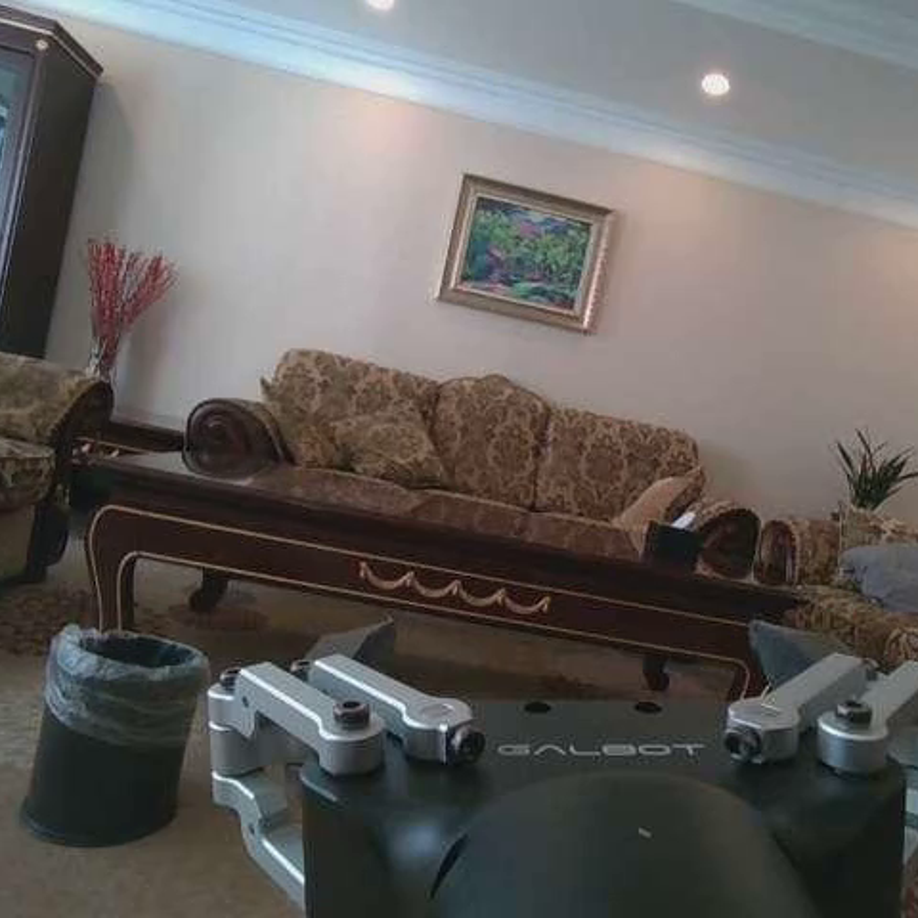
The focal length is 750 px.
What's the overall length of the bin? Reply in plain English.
The length of the bin is about 34 cm.
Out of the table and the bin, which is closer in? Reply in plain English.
Of the table and the bin, the camera is closer to the bin.
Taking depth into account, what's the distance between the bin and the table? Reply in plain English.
The Euclidean distance from the bin to the table measures 75 cm.
